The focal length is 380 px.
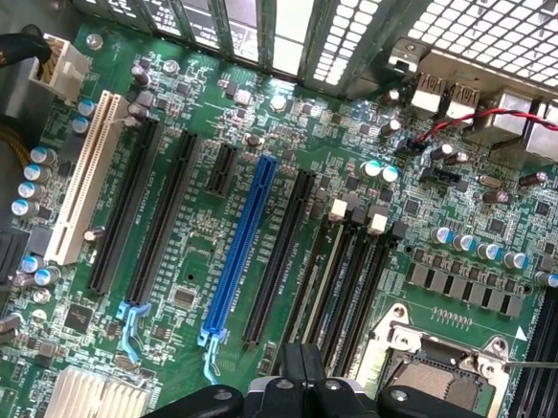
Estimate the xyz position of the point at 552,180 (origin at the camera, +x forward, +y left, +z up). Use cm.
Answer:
(20.1, -14.6, 1.5)

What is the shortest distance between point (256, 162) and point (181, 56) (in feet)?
0.223

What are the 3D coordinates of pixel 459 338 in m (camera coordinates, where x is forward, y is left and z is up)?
(0.196, -0.095, -0.068)

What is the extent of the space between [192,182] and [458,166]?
0.140m

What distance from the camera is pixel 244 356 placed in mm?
192

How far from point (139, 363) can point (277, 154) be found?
12.9cm

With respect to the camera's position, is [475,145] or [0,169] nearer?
[0,169]

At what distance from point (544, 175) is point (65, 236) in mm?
237

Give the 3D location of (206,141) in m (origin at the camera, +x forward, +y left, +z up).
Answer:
(0.195, 0.038, 0.035)

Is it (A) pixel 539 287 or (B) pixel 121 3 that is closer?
(B) pixel 121 3

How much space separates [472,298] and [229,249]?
5.00 inches

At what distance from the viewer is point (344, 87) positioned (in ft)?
0.609

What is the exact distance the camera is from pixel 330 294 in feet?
0.636

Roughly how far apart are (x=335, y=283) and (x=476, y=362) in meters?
0.084

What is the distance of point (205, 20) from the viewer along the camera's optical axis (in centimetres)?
16.6

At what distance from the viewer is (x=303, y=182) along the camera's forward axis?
0.627 ft

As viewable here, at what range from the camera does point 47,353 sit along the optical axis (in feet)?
0.616

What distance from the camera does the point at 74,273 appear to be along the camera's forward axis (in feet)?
0.624

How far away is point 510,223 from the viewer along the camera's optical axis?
0.656 ft

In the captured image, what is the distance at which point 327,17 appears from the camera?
131mm

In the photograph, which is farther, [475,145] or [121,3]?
[475,145]
